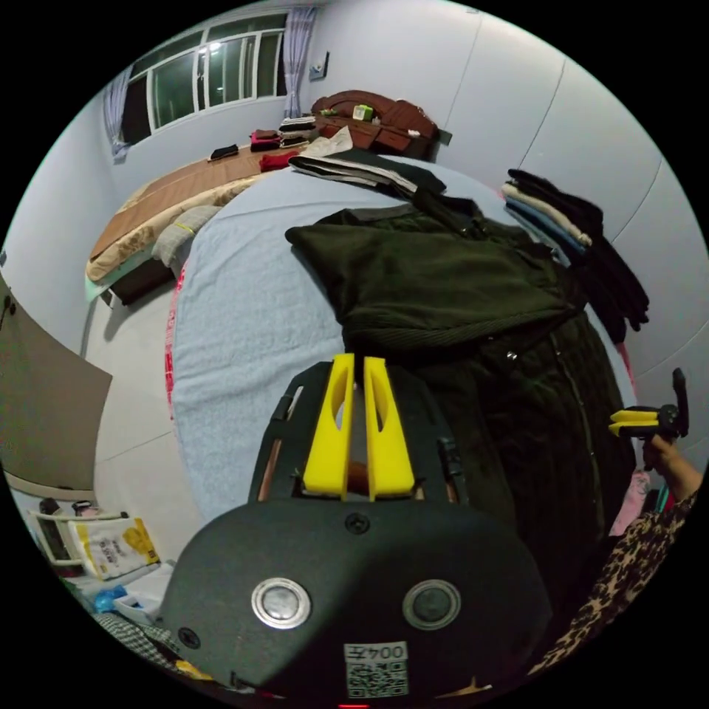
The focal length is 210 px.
Estimate the camera's range to point (x=294, y=320).
[A] 246 millimeters [B] 1845 millimeters [C] 943 millimeters [D] 482 millimeters
A
Give the depth of point (x=435, y=320) relative to the camera.
[A] 505 millimeters [B] 229 millimeters
B
Camera-to-point (x=294, y=181) range?
[A] 410 millimeters [B] 203 millimeters [C] 830 millimeters
A
closer to camera: point (x=221, y=201) or point (x=179, y=425)?
[A] point (x=221, y=201) [B] point (x=179, y=425)
B
